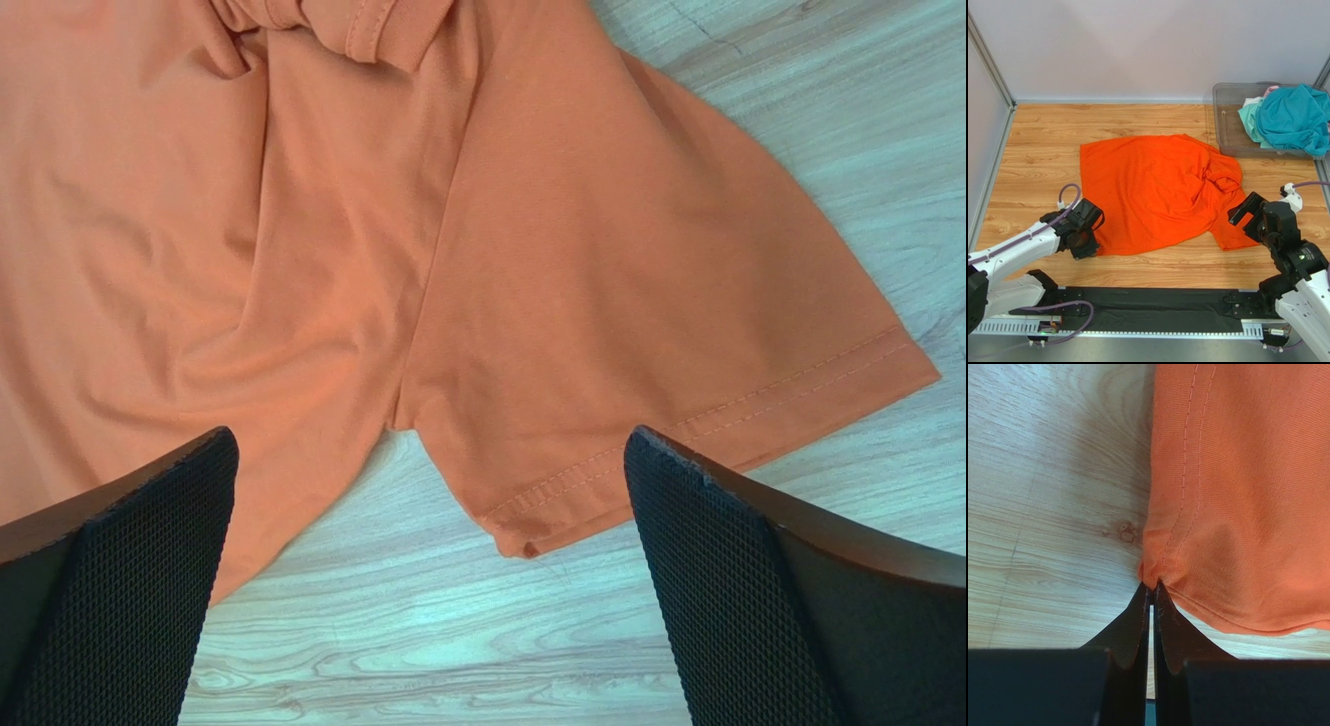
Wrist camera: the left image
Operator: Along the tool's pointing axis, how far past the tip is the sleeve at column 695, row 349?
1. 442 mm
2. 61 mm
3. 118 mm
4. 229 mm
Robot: 2
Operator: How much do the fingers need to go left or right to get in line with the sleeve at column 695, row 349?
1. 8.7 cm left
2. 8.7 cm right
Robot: 2
